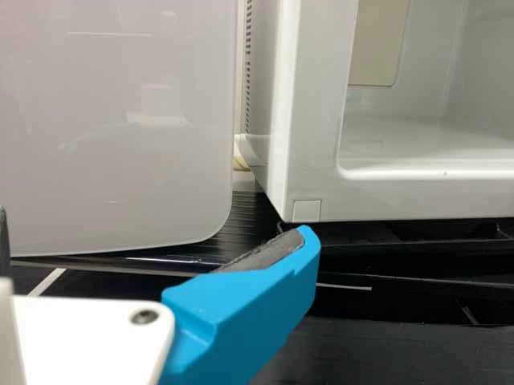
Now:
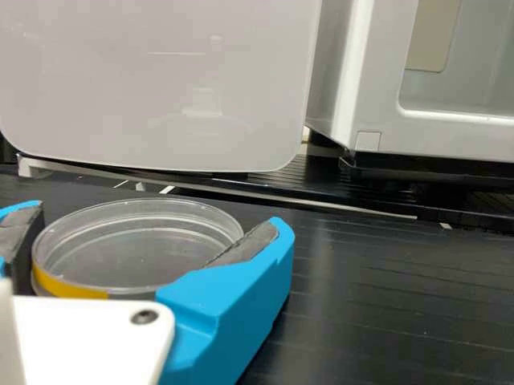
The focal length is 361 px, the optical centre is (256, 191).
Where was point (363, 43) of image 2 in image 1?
[288, 101]
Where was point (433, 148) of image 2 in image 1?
[383, 212]
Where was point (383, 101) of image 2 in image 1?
[319, 165]
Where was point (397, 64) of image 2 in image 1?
[332, 122]
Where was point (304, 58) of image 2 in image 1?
[221, 118]
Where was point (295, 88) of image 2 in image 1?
[214, 152]
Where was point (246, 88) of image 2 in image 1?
[154, 156]
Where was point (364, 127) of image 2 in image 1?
[300, 195]
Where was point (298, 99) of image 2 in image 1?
[220, 164]
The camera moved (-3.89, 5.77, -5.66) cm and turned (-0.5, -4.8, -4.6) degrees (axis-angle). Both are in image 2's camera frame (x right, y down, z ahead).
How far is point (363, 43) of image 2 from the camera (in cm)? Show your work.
Same point in image 1: (288, 101)
Lens distortion: small
With the camera's turn undone = (288, 101) rotated by (0.5, 4.8, 4.6) degrees = (326, 101)
Parallax in y = 101 - 43 = 58 px
Pixels from centre = 101 - 191 = -90 px
Depth = (focal length * move down - pixels from centre * move ahead) / parallax = (361 * 5.77 - (-90) * (-5.66)) / 58 = (2082.97 - 509.4) / 58 = 1573.57 / 58 = 27.1 cm
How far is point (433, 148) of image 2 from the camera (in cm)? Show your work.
Same point in image 1: (383, 212)
Lens distortion: small
With the camera's turn undone = (383, 212) rotated by (0.5, 4.8, 4.6) degrees = (416, 221)
Parallax in y = 221 - 148 = 73 px
Pixels from centre = 221 - 191 = 30 px
Depth = (focal length * move down - pixels from centre * move ahead) / parallax = (361 * 5.77 - 30 * (-5.66)) / 73 = (2082.97 - (-169.8)) / 73 = 2252.77 / 73 = 30.9 cm
